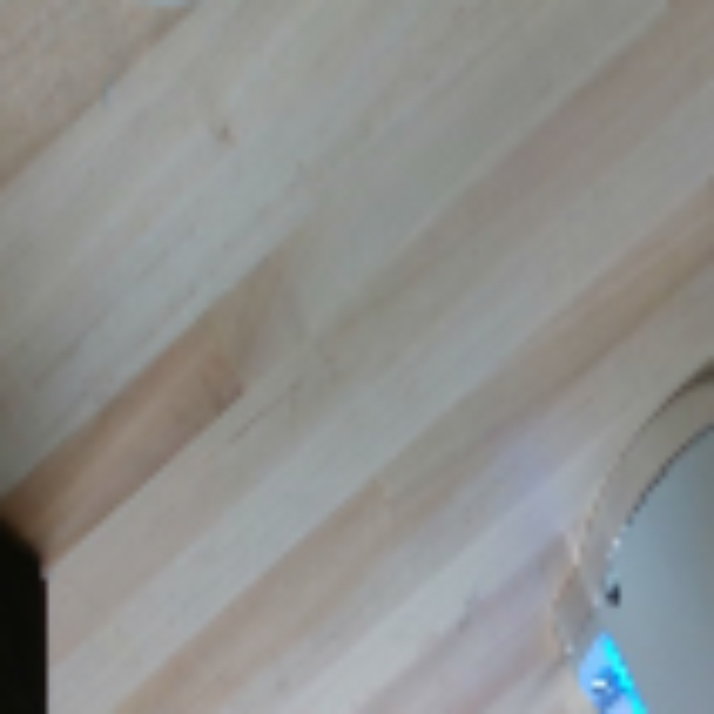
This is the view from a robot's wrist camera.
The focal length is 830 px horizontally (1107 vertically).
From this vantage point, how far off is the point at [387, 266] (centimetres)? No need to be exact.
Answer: 33 centimetres
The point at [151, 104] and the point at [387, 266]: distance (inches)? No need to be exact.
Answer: 4 inches
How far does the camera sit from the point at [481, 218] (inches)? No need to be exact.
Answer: 13 inches
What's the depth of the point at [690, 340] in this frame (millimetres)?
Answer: 396 millimetres
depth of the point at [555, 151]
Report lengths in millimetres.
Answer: 328 millimetres
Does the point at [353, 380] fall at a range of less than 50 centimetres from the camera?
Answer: yes
